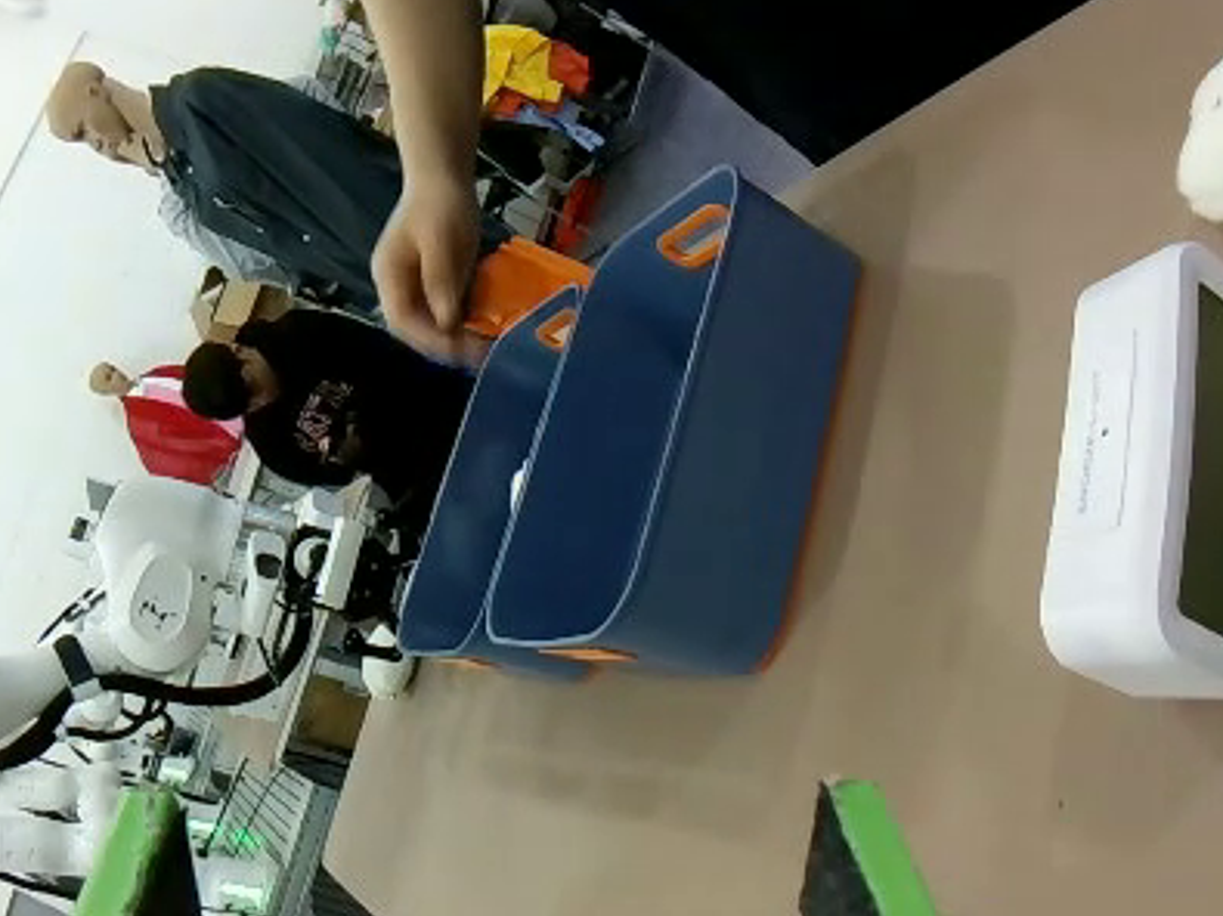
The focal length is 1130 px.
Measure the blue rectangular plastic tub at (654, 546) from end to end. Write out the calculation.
Real size ≈ 25.7 cm
Endpoints: (621, 658), (761, 192)
Apparent size = sqrt((761 - 621)^2 + (658 - 192)^2) = 487 px
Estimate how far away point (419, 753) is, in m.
1.053
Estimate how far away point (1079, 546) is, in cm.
30.0
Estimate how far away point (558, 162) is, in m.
4.208
